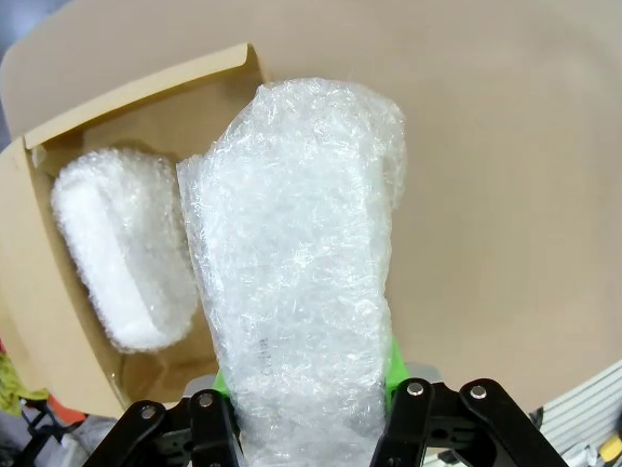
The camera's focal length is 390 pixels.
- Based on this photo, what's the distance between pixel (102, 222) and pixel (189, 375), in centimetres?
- roughly 15.8 centimetres
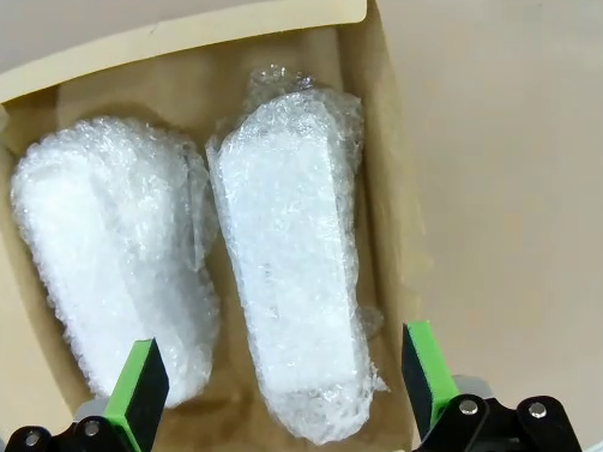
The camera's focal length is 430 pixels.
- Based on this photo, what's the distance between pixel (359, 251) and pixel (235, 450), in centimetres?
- roughly 14.5 centimetres
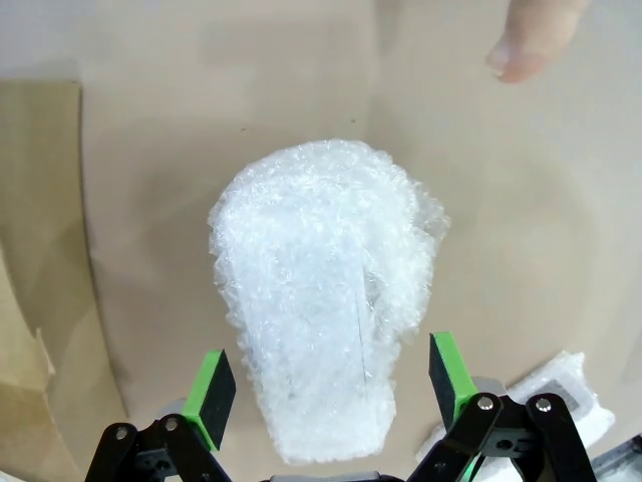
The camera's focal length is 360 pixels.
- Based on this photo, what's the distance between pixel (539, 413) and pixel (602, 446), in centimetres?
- roughly 56.3 centimetres
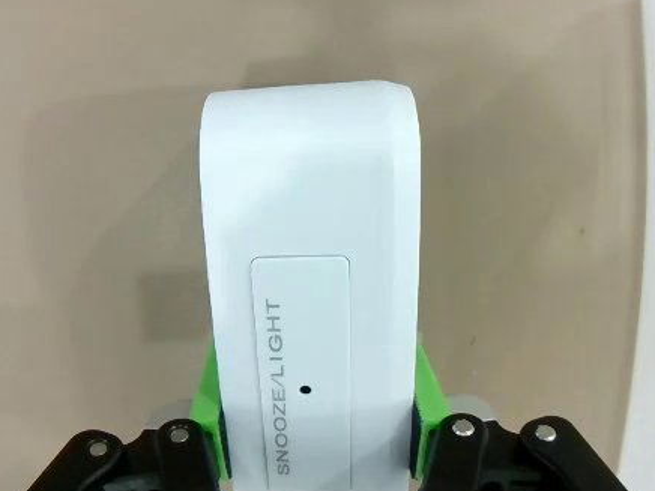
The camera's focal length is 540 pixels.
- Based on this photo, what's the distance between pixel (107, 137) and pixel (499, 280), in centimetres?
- roughly 15.1 centimetres
